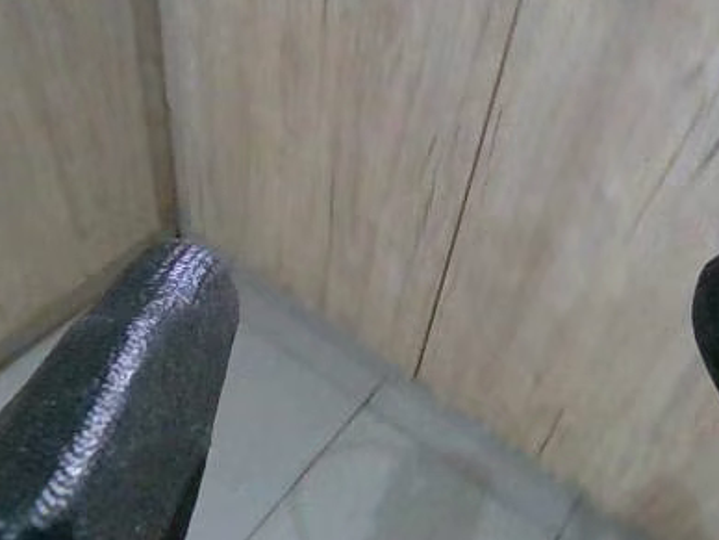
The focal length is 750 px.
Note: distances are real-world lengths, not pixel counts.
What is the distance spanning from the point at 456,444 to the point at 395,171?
0.359 metres

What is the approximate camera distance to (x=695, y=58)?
0.482 meters

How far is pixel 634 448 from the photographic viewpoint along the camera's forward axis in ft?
2.513

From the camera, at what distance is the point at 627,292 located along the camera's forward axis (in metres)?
0.641

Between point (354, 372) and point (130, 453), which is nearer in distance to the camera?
point (130, 453)

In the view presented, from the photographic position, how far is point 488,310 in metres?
0.770

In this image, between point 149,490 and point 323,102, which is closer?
point 149,490

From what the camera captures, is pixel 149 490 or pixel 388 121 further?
pixel 388 121

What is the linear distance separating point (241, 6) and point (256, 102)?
108 mm

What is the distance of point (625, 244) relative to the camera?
0.610m

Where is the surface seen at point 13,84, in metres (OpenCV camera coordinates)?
(-0.333, -0.179, 0.728)

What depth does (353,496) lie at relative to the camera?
864 millimetres

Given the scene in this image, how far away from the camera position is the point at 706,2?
0.456 metres

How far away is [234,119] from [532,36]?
0.394 metres

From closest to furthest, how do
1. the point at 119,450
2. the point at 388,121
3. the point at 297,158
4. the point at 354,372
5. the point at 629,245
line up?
the point at 119,450 < the point at 629,245 < the point at 388,121 < the point at 297,158 < the point at 354,372

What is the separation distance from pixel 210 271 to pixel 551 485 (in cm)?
86.3

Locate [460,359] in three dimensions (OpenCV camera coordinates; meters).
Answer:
(0.114, 0.099, 0.850)

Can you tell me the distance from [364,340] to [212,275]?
2.802 feet

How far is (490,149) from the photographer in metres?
0.637

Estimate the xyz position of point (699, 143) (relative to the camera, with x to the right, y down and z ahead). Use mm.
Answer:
(242, -89, 516)

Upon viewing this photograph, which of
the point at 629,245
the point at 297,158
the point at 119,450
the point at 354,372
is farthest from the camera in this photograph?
the point at 354,372

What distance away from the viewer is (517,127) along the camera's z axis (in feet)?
1.984

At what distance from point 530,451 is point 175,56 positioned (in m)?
0.603
